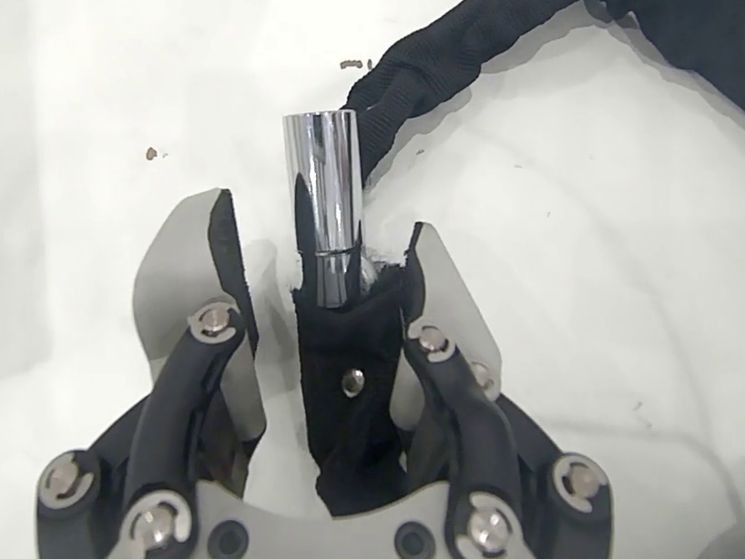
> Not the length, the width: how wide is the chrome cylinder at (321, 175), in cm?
1.7 cm
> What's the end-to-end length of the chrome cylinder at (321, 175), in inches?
1.9 in
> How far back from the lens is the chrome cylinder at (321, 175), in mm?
108 mm
